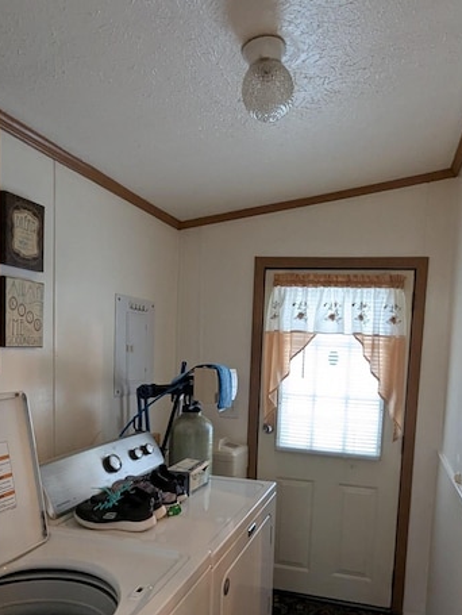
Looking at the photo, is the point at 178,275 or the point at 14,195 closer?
the point at 14,195

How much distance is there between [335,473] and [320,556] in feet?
1.69

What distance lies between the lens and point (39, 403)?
6.16 ft

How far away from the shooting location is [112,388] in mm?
2335

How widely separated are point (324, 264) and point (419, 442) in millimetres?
1137

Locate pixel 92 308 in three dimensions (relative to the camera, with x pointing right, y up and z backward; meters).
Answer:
(-0.61, -0.03, -2.23)

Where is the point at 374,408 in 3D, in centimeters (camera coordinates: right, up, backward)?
(82, -59, -263)

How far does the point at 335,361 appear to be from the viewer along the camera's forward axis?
8.88 feet

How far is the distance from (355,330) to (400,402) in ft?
1.53

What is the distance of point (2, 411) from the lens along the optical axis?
1.35 m

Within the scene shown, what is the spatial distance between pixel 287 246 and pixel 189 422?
4.11 feet

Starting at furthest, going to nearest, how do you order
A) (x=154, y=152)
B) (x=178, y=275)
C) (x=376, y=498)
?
1. (x=178, y=275)
2. (x=376, y=498)
3. (x=154, y=152)

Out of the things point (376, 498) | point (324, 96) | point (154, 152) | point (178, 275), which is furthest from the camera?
point (178, 275)

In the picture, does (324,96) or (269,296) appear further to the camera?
(269,296)

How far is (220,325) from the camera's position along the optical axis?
2949mm

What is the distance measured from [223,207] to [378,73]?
1337 mm

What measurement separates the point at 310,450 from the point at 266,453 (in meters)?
0.27

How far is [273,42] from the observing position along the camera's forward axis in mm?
1444

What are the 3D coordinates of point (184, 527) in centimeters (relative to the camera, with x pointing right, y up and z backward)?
(-14, -68, -140)

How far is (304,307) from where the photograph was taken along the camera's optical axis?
9.12ft

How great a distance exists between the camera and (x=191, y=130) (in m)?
1.97

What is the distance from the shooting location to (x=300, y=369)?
2.77m

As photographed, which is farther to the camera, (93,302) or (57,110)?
(93,302)
